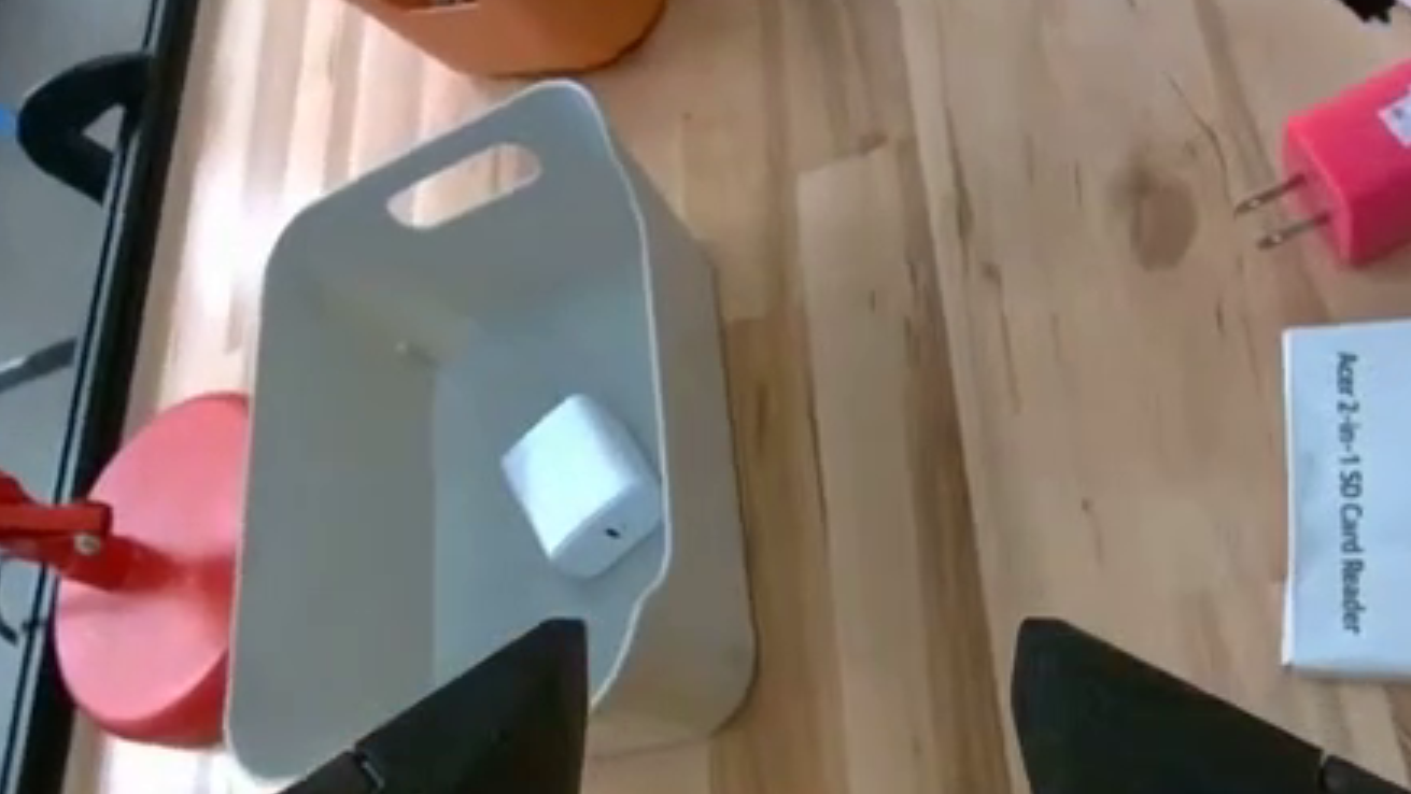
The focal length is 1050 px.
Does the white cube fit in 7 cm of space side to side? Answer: Yep
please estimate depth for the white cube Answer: 33.4 cm
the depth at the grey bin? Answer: 37.3 cm
